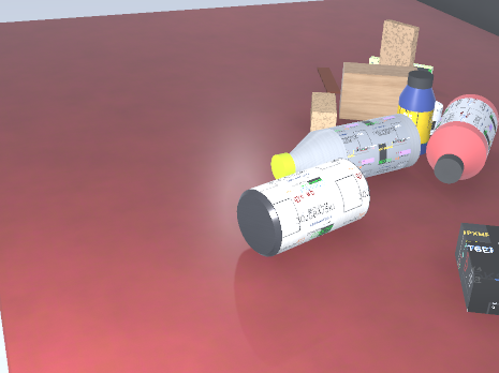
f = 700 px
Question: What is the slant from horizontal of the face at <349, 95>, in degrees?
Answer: Roughly 90°

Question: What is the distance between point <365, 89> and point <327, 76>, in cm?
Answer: Roughly 16.9 cm

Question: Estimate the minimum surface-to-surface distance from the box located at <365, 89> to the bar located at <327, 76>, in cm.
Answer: Roughly 4.8 cm

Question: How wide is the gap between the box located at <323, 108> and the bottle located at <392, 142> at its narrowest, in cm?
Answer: Roughly 6.5 cm

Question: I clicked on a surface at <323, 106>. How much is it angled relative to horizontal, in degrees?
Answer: Roughly 0°

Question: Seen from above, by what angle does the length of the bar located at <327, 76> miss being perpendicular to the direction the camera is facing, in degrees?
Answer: Roughly 87°

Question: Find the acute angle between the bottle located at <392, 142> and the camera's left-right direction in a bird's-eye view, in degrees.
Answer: Roughly 28°

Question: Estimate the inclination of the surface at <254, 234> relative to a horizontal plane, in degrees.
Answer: Roughly 90°

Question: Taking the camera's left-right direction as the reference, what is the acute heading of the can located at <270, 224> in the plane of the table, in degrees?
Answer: Roughly 37°

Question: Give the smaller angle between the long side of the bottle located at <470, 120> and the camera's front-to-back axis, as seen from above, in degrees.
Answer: Roughly 24°

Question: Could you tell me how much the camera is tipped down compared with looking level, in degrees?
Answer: Roughly 29°

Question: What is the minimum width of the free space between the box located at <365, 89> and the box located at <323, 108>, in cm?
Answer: Roughly 0.8 cm

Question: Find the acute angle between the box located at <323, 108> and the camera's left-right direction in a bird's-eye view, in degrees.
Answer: Roughly 85°

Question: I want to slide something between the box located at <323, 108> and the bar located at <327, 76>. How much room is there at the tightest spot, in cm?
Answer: Roughly 8.0 cm

